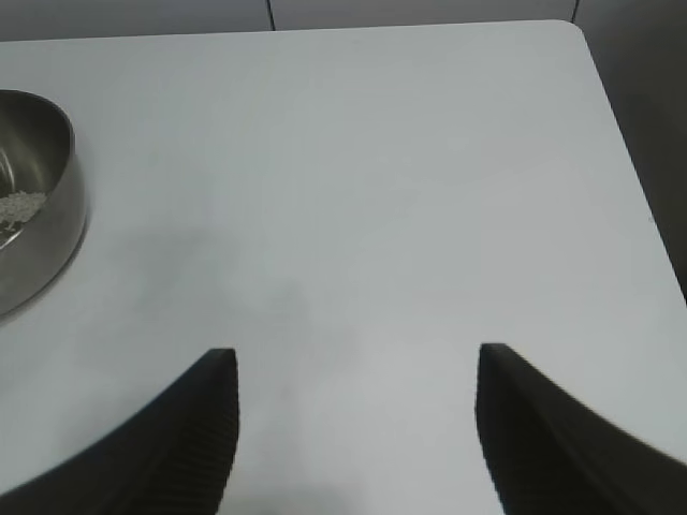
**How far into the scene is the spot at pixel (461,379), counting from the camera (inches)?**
13.6in.

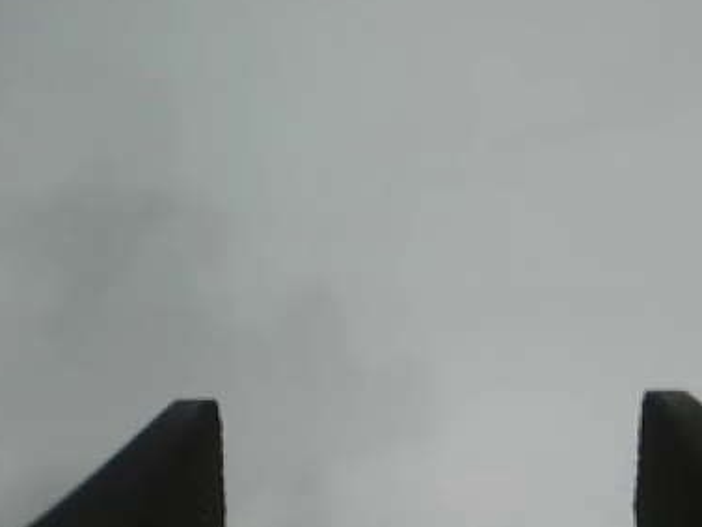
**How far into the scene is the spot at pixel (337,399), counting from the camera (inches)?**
14.5in.

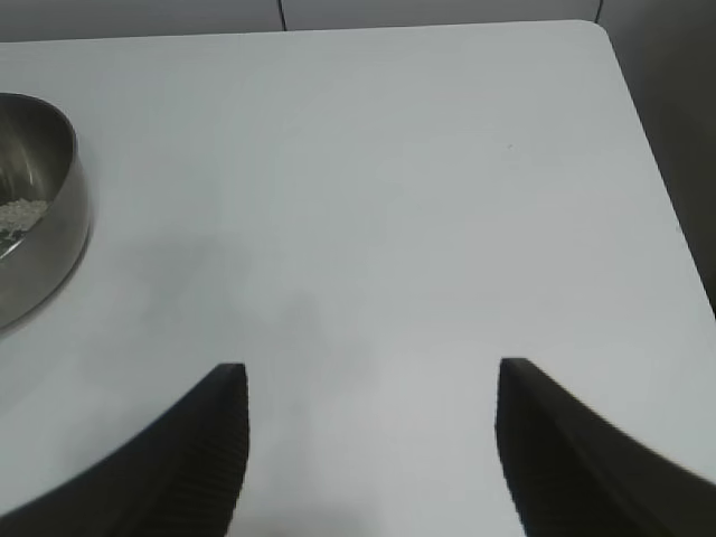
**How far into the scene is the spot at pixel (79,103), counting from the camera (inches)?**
21.9in.

